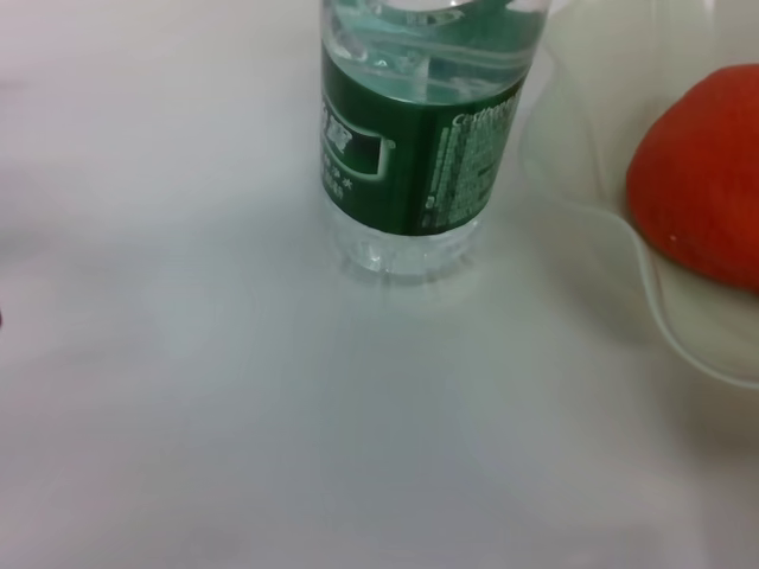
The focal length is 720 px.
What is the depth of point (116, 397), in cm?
21.9
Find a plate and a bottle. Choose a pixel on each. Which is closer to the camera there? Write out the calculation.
Plate: pixel (664, 321), depth ≈ 24.8 cm
Bottle: pixel (414, 142), depth ≈ 19.5 cm
Compare the depths: 19.5 < 24.8
Closer to the camera: bottle
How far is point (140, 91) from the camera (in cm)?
29.7
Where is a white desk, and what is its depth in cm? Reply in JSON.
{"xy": [238, 428], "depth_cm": 21.6}
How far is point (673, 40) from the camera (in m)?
0.288
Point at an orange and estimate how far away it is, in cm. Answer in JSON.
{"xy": [700, 178], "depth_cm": 22.8}
